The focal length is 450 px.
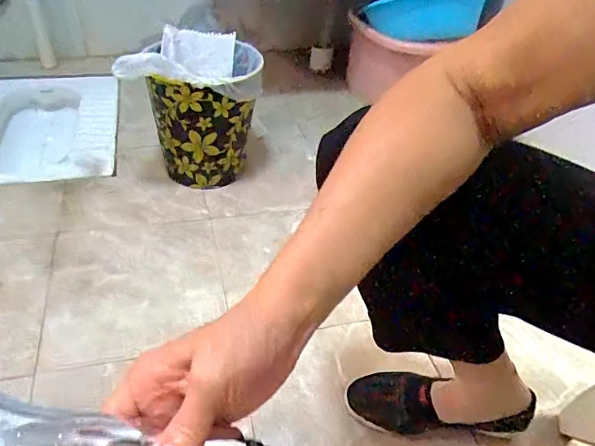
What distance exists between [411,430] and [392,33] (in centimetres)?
95.9

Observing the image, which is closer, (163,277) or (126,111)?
(163,277)

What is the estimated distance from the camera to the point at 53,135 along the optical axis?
1.415m

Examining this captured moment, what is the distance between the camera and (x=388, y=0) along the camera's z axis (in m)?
1.142

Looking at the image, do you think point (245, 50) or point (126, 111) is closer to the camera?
point (245, 50)

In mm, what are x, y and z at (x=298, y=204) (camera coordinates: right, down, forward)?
(1, -42, 1008)

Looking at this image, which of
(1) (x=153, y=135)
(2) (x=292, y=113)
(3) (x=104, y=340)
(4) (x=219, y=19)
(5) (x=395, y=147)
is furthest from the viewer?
(4) (x=219, y=19)

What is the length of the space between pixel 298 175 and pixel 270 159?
0.380ft

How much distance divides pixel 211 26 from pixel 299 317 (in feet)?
5.883

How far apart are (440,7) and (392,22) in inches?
4.77

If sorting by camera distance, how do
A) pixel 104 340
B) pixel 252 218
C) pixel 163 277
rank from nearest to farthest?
pixel 104 340, pixel 163 277, pixel 252 218

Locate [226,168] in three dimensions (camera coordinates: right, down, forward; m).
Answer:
(-0.163, -0.123, 1.003)

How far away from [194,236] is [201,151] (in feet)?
0.599

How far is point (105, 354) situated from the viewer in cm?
67.0

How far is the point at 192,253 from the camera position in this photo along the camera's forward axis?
2.847 feet

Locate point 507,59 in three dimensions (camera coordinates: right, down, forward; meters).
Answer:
(0.138, -0.108, 0.310)

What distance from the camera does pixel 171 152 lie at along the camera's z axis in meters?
0.945

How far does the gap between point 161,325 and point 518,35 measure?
646mm

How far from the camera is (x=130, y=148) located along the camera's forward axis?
111.1 cm

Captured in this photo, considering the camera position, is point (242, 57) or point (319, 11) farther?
point (319, 11)

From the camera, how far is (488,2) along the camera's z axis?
3.951ft

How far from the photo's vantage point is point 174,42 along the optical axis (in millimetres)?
970

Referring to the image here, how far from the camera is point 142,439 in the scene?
24.0 centimetres
